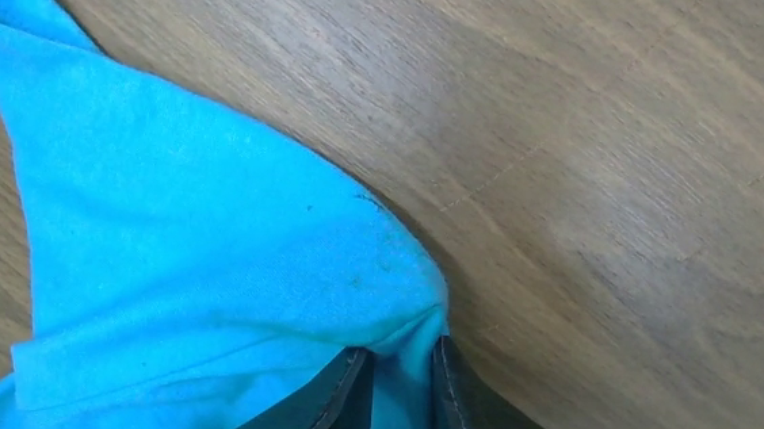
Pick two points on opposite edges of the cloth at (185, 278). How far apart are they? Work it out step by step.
Physical size ≈ 12.6 cm
Endpoints: (31, 278), (442, 278)
Size in the image = 442 - 31 = 411 px
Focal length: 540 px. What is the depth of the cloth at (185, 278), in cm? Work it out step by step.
Distance from the camera = focal length * physical size / size in the image = 540 * 12.6 / 411 = 16.6 cm
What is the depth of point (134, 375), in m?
0.160
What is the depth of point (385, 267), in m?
0.150
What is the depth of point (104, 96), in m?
0.155
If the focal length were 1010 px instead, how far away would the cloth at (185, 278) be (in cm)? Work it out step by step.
Distance from the camera = focal length * physical size / size in the image = 1010 * 12.6 / 411 = 31.0 cm
